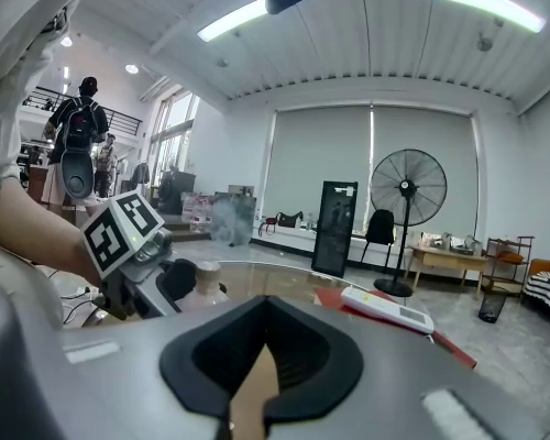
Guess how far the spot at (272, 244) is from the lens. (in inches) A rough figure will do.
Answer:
Approximately 109 inches.
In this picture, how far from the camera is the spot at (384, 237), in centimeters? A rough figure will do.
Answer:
Depth: 200 centimeters.
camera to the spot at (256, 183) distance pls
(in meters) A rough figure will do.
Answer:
Depth: 2.90 meters.
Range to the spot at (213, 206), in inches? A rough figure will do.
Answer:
103 inches.
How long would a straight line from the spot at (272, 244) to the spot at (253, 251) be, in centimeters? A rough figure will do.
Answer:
Somewhere around 44 centimeters.
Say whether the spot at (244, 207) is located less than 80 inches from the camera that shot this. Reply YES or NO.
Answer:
NO.
